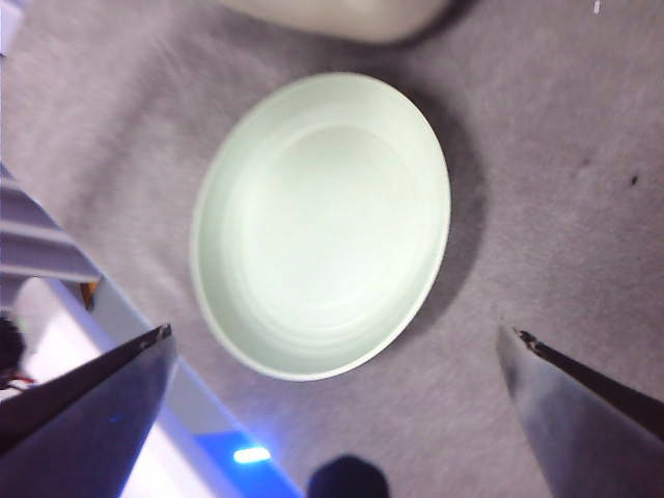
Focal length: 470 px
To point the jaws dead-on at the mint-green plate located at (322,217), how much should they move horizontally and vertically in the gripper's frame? To line the gripper up with the mint-green plate located at (322,217) in its own frame, it should move 0.012 m left and 0.025 m down.
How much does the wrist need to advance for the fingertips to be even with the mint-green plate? The along-axis distance from the fingertips to the mint-green plate works out to 0.192 m.
